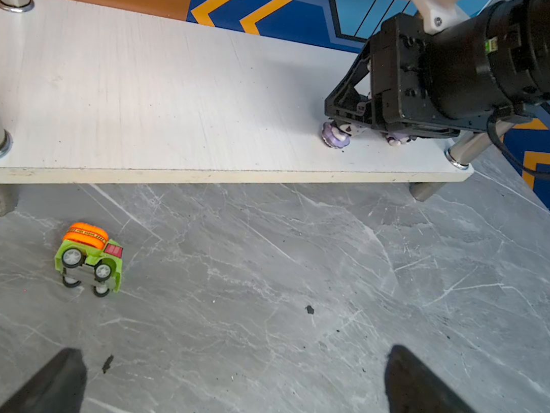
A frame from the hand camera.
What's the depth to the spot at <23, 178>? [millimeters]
I'd estimate 203 millimeters.
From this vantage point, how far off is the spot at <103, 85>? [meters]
It's 0.262 meters away.
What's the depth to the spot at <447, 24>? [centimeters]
I'd estimate 23.4 centimeters.
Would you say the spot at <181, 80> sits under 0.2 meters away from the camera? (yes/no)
No
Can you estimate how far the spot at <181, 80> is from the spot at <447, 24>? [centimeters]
It's about 21.4 centimeters.
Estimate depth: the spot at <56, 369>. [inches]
Depth: 3.2 inches.
